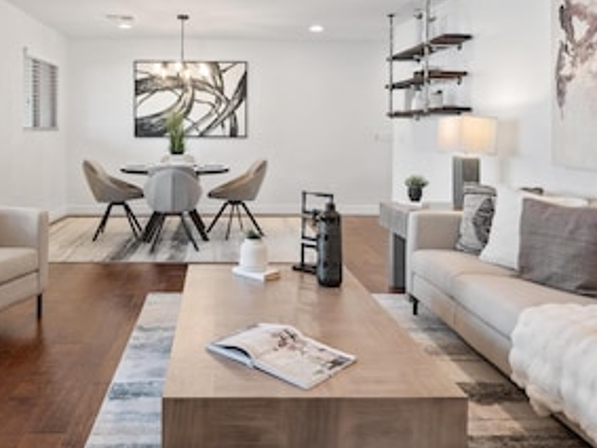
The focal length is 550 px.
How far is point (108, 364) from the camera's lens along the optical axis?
275cm

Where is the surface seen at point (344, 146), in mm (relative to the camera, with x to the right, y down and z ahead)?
(574, -1067, 7445)

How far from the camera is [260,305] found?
233 centimetres

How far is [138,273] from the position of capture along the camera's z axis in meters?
4.37

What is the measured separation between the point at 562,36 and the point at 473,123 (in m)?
0.82

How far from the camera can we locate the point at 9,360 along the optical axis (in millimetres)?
2745

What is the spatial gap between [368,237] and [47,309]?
11.5 feet

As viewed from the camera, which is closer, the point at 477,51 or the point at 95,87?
the point at 477,51

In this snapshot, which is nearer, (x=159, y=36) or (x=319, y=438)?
(x=319, y=438)

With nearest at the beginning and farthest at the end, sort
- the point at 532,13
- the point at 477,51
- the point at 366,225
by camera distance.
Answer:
the point at 532,13
the point at 477,51
the point at 366,225

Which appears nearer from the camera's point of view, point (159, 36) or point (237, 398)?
point (237, 398)

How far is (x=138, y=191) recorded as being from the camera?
5508 millimetres

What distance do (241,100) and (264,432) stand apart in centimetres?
591

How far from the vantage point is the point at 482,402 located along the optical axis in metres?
2.57

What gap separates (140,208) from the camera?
712cm

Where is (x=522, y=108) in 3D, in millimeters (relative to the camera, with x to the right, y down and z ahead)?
(1473, -803, 3872)

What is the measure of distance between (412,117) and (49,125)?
4125 mm

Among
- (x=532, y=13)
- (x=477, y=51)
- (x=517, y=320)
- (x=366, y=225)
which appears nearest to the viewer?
(x=517, y=320)

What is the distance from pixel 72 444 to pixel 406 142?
4.55 meters

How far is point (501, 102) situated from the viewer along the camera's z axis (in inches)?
163

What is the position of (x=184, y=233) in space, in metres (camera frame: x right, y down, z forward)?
(-1.27, 0.08, 6.02)

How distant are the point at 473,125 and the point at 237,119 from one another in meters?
3.74

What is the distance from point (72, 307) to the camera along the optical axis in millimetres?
3542
